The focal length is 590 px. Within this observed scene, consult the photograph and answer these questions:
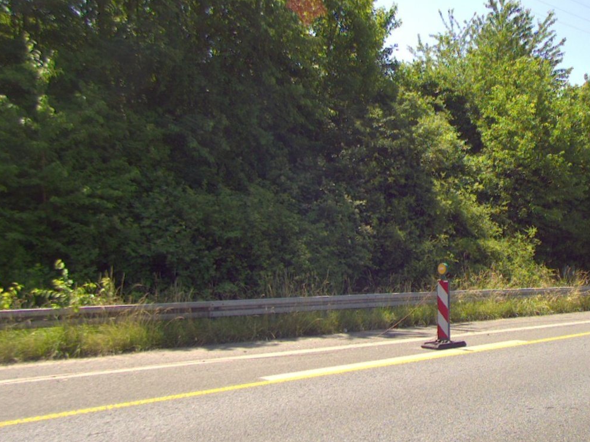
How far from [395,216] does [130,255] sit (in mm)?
8296

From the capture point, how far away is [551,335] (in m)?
11.6

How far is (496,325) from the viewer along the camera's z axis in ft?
45.1

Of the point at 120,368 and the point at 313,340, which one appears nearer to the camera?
the point at 120,368

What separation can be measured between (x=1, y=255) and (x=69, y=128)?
11.7ft

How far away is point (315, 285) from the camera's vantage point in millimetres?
14319

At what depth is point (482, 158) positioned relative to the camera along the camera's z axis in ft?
75.5

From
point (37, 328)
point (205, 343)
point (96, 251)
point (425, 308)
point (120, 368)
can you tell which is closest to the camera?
point (120, 368)

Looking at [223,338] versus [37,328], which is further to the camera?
[223,338]

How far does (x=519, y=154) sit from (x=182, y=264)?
14.2m

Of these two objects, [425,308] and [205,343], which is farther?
[425,308]

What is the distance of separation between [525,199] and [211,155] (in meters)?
13.6

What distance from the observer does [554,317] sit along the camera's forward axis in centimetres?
1551

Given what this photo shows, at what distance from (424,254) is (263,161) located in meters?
5.75

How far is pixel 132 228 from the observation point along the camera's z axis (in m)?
14.3

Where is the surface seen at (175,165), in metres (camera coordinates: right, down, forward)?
(-3.25, -1.47, 17.16)

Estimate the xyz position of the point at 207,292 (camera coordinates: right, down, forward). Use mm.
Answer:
(-1938, 1568, 13577)

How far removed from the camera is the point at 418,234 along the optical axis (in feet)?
63.3

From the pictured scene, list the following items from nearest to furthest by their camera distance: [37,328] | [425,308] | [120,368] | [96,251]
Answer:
[120,368]
[37,328]
[96,251]
[425,308]

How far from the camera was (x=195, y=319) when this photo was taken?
11503 millimetres

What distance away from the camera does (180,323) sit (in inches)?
447

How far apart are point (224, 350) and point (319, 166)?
36.6 ft

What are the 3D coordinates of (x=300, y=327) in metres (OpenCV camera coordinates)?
(0.11, 2.15, 12.31)
